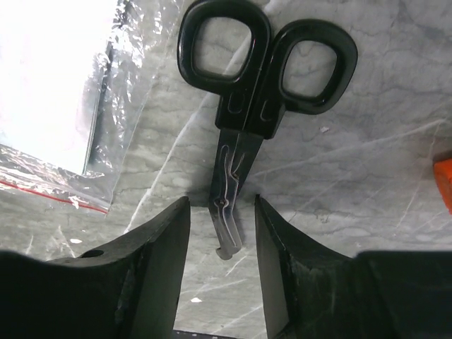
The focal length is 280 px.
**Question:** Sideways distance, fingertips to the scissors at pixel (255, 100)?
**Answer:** Maybe 14 millimeters right.

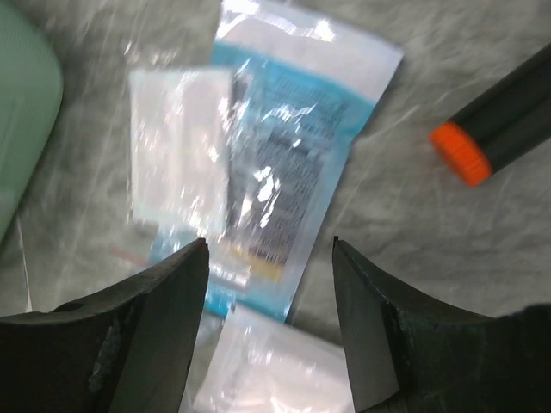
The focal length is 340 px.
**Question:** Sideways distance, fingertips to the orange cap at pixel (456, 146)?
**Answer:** Maybe 82 millimeters right.

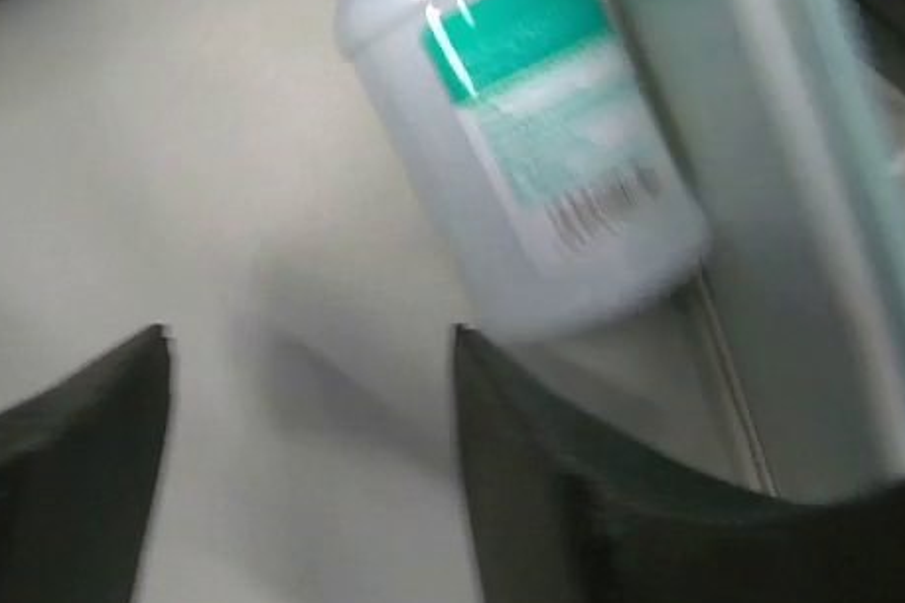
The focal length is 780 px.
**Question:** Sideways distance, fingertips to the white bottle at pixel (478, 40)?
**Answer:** Maybe 27 millimeters right.

